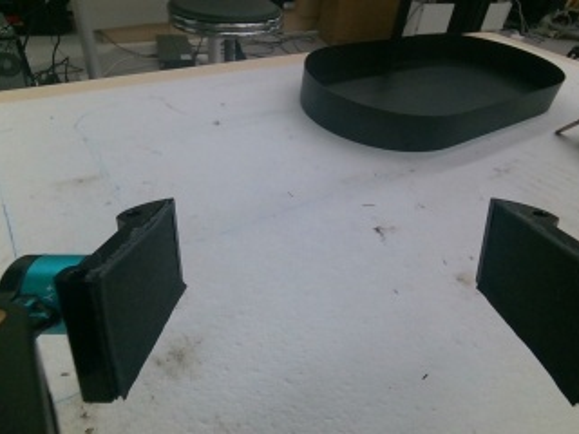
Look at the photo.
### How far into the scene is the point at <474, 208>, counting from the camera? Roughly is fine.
10 in

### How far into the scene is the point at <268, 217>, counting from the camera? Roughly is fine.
9 in

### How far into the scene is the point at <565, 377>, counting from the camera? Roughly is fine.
3 in

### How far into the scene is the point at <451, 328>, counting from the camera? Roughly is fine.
7 in

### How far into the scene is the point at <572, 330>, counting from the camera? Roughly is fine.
3 in

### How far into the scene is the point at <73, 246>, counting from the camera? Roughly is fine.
8 in

